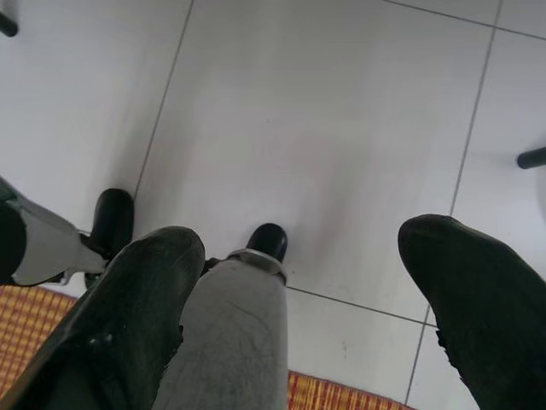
Query: Checking: how far is pixel (37,268) from my camera right now, in millimeters?
Result: 355mm.
Query: how far away is pixel (445,286) from the camera in this shot
Answer in millimeters.
Result: 81mm.
Query: Does the gap between the lens and pixel (454,20) exceed 2000mm? Return a boolean.
Result: False
Query: Tell me the distance from the camera to pixel (146,271). Answer in millimeters.
Result: 70mm.
Query: For my depth test, please say which of pixel (363,236) and pixel (457,284) is the farther object.
Result: Pixel (363,236).
